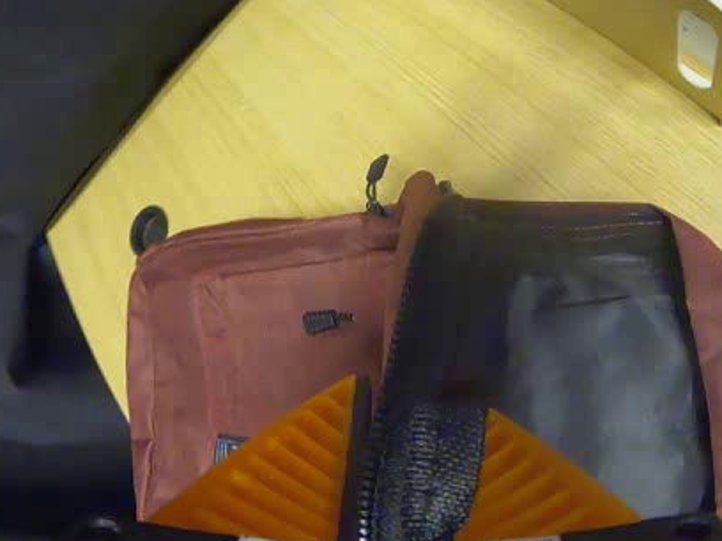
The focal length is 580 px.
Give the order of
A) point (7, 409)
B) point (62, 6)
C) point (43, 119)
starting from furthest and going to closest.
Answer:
point (7, 409), point (43, 119), point (62, 6)

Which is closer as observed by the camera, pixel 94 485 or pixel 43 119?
pixel 43 119

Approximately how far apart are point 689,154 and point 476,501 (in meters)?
0.338

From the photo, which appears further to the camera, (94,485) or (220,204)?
(94,485)

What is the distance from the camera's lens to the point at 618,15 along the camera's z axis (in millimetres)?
313

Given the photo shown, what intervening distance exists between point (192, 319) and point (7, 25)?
0.308m

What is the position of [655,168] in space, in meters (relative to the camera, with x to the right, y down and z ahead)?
(0.203, -0.071, 0.346)

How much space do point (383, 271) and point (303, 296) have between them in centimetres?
5.2

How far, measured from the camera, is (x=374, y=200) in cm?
42.5

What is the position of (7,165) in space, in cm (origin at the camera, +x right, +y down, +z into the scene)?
(-36.8, -10.5, 49.7)

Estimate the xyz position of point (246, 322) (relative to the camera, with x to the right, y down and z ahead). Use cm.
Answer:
(-7.1, 3.9, 34.9)

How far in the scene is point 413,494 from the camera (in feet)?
0.345

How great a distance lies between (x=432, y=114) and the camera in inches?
16.75

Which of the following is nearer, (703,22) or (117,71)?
(703,22)

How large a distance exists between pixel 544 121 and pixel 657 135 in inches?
3.37

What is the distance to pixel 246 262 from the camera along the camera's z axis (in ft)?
1.146

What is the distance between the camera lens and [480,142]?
1.332 feet

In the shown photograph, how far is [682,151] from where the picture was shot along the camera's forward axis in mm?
337

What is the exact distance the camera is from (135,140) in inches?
23.11

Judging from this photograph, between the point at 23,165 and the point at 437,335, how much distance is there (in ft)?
1.783

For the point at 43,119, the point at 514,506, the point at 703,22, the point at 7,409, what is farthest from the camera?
the point at 7,409

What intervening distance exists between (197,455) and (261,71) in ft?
1.303

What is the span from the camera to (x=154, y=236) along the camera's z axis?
0.554 metres
